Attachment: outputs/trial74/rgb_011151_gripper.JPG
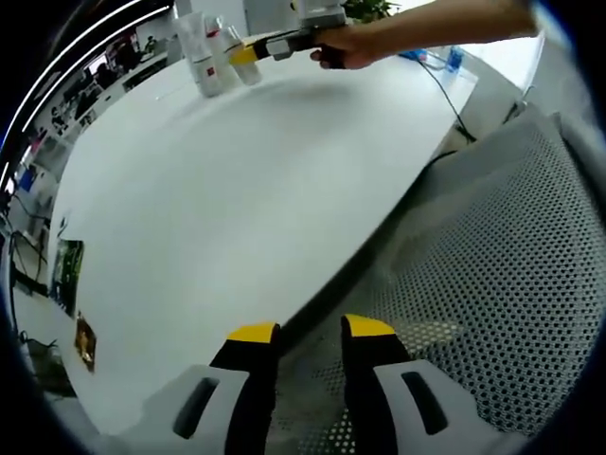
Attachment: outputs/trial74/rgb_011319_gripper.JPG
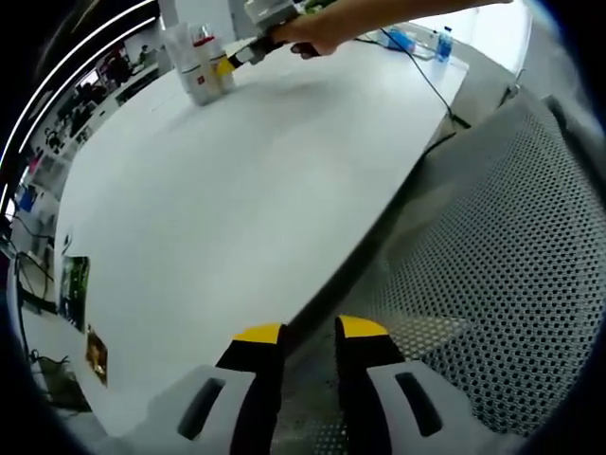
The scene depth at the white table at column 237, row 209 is 18 cm.
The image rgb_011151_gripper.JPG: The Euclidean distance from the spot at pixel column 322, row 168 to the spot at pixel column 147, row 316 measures 22 cm.
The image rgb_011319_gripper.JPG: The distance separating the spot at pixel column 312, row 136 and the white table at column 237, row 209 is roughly 12 cm.
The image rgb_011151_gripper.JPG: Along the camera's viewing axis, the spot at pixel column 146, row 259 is 15 cm out.
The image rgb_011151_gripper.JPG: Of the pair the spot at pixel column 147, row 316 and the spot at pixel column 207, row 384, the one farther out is the spot at pixel column 147, row 316.
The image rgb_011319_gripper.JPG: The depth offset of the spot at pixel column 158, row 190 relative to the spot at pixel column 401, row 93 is -8 cm.
